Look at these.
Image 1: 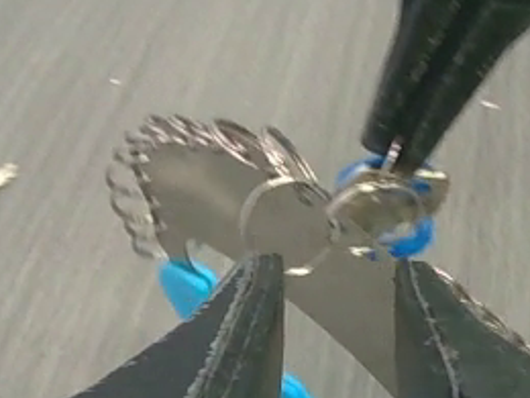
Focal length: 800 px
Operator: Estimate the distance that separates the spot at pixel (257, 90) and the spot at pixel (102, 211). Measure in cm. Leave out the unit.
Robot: 10.1
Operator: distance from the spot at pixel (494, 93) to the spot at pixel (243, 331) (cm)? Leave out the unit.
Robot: 32.4
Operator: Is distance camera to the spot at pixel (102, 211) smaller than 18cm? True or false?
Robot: False.
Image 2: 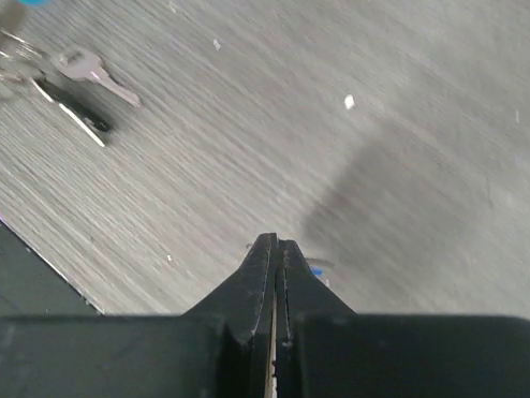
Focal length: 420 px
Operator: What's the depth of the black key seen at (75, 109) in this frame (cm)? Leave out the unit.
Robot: 25.7
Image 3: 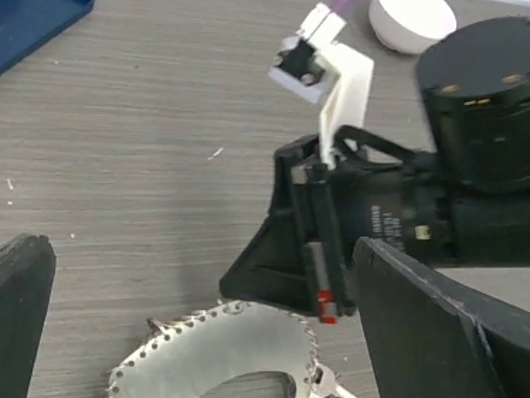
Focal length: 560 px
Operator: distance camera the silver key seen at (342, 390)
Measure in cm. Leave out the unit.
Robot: 43.8
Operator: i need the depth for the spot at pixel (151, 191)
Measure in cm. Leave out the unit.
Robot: 47.0
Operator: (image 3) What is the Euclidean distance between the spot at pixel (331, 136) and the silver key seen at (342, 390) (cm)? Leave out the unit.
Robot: 23.1
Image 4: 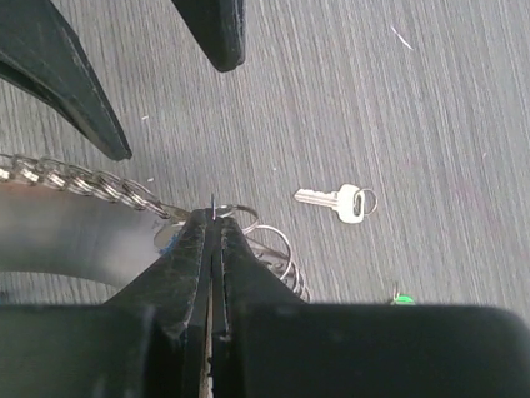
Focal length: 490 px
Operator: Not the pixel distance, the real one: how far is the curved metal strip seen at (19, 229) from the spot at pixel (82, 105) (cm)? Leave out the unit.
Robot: 7.4
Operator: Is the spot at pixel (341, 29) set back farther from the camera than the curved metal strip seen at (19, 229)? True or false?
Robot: True.
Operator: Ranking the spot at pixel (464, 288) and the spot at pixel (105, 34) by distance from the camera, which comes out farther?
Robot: spot at pixel (464, 288)
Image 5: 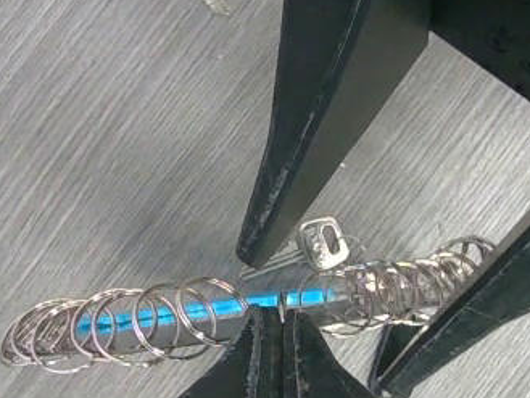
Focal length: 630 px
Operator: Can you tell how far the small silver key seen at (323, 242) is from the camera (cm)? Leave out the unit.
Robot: 29.7
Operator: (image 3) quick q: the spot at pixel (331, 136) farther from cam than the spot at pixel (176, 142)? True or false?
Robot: False.
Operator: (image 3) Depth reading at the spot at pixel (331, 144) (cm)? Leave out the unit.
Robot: 29.6
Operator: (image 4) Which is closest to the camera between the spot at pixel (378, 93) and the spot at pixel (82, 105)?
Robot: spot at pixel (82, 105)
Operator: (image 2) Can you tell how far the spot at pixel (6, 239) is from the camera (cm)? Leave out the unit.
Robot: 27.7
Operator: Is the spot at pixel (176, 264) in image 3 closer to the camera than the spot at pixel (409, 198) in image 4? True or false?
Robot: False.
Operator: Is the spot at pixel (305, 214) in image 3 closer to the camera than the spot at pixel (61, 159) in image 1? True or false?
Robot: True.
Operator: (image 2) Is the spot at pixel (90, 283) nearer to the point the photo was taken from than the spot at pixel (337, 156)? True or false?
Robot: False.
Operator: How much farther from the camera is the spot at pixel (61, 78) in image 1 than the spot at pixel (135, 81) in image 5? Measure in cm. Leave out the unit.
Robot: 11.9
